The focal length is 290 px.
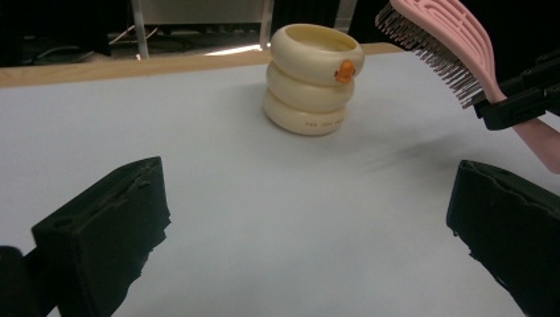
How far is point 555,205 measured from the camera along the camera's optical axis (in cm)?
6.3

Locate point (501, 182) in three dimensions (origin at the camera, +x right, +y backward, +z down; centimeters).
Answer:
(5.7, -7.3, 0.6)

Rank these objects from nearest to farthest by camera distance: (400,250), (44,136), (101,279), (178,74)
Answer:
1. (101,279)
2. (400,250)
3. (44,136)
4. (178,74)

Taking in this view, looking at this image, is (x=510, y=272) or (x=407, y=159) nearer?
(x=510, y=272)

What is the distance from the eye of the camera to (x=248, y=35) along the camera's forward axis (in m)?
2.204

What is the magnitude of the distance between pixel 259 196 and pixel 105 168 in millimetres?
140

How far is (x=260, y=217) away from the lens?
0.240m

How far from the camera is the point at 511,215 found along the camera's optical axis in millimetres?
69

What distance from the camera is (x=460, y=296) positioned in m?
0.213

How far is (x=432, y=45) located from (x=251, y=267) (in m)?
0.226

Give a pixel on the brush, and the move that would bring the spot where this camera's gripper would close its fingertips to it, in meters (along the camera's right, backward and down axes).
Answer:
[448,40], offset (0.119, -0.104, -0.098)

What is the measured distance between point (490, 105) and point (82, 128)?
38.2 cm

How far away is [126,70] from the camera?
16.66 inches

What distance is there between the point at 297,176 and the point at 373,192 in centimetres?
7.6

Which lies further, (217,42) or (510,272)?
(217,42)

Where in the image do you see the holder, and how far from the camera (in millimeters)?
[315,79], 284 millimeters

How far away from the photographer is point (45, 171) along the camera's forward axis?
0.791ft

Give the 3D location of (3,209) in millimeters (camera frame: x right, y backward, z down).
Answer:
(-204, -210, 37)

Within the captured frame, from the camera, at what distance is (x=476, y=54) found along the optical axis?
0.227 m
